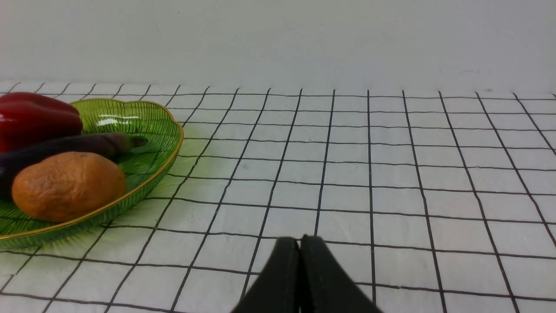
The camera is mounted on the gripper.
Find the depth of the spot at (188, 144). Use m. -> ~0.481 m.
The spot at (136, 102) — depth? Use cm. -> ~48.7 cm.
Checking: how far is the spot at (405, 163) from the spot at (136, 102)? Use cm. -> ~32.9 cm.
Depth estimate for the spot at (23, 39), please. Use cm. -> ~62.2 cm.
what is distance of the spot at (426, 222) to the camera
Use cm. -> ~34.9 cm.
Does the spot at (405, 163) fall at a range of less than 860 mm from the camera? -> Yes.
